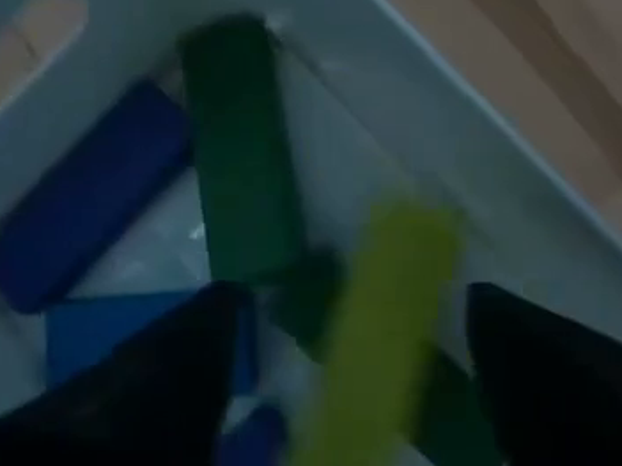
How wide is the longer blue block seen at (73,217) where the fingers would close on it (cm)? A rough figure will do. 3 cm
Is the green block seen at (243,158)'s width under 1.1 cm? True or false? false
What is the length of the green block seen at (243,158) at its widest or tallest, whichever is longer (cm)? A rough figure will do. 7 cm
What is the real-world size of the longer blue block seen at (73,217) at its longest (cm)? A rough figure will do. 8 cm
